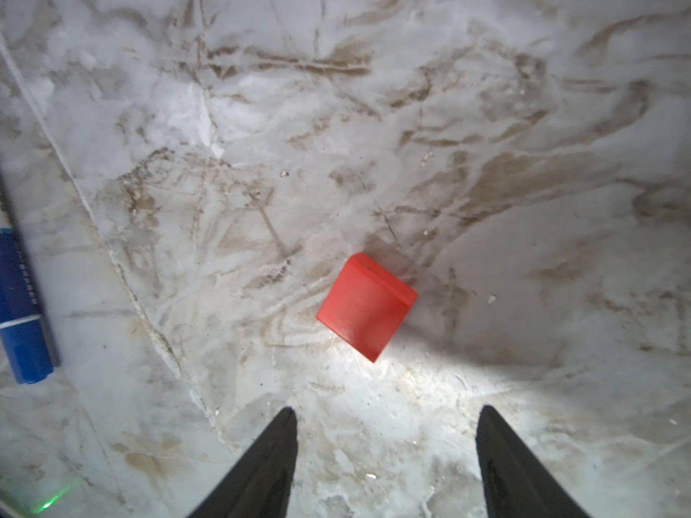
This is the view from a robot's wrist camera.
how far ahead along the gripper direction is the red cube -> approximately 31 millimetres
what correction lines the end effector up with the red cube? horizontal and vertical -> left 7 millimetres / up 20 millimetres
